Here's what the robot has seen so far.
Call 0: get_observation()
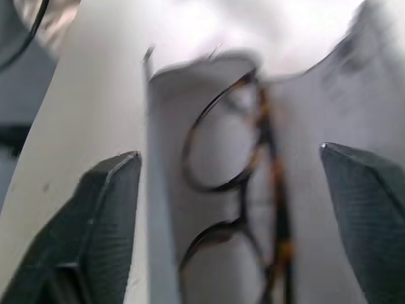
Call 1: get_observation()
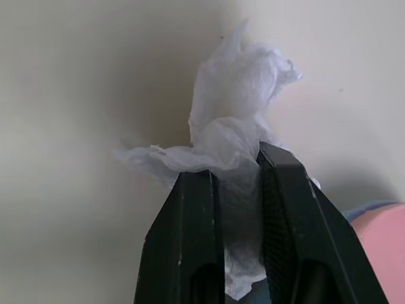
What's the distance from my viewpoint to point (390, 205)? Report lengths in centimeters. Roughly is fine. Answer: roughly 16 cm
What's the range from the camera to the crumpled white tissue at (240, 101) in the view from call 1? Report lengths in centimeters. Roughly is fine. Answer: roughly 10 cm
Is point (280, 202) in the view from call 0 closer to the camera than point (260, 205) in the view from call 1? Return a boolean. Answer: false
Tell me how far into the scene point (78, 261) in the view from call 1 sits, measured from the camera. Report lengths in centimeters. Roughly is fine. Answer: roughly 10 cm
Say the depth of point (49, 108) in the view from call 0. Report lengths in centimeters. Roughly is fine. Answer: roughly 19 cm
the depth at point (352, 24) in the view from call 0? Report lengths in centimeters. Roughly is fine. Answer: roughly 17 cm
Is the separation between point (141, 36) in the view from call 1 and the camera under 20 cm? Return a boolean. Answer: true
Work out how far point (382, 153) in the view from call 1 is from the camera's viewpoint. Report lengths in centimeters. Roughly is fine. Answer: roughly 20 cm
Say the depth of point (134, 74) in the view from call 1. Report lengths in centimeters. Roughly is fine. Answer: roughly 11 cm
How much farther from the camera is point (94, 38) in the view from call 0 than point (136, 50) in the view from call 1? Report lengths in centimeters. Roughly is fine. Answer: 10 cm
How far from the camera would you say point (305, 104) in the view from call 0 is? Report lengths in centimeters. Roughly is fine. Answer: roughly 16 cm
